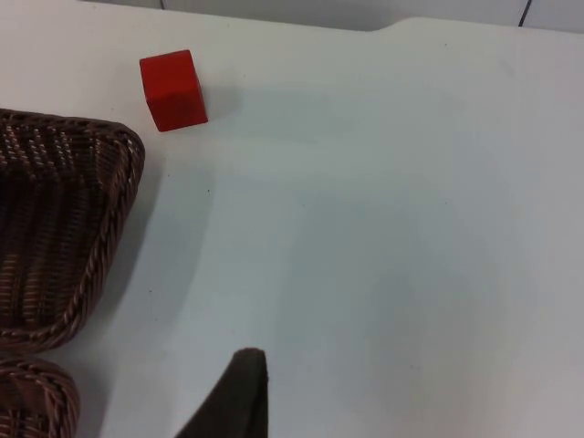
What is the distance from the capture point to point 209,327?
0.45 m

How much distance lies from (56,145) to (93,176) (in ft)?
0.13

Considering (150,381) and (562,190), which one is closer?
(150,381)

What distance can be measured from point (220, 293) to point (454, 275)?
0.20 m

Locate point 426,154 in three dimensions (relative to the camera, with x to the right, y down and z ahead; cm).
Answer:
(12.6, -7.5, 51.9)

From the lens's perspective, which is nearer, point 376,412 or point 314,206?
point 376,412

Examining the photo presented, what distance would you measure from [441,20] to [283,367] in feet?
1.33

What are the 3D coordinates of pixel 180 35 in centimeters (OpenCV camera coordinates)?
(-11.9, -21.5, 60.4)

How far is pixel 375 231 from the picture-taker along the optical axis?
484mm

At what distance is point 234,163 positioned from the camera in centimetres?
52.4

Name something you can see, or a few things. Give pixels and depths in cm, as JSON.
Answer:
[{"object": "red cube", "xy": [172, 89], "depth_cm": 50.4}]

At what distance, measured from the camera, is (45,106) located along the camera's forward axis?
56.5cm

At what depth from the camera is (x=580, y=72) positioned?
1.821 feet

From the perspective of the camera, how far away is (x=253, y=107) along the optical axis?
0.55 m

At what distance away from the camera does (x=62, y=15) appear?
0.62 meters

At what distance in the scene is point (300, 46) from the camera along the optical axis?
58.9 centimetres

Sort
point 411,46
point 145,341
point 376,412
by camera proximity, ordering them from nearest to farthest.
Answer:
point 376,412 < point 145,341 < point 411,46

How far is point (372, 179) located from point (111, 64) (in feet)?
0.99
